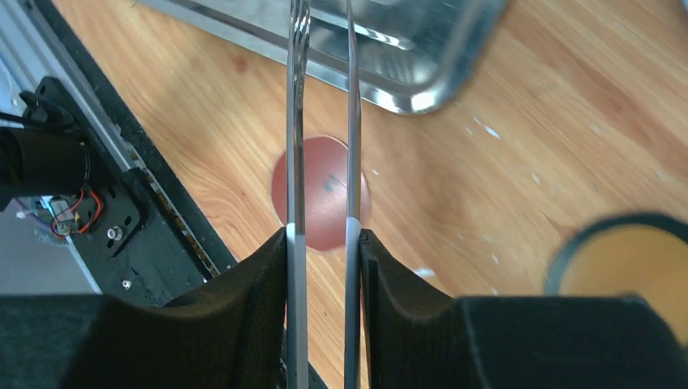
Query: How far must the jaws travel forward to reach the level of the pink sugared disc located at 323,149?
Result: around 11.0 cm
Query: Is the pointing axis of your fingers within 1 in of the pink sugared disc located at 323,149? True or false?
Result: false
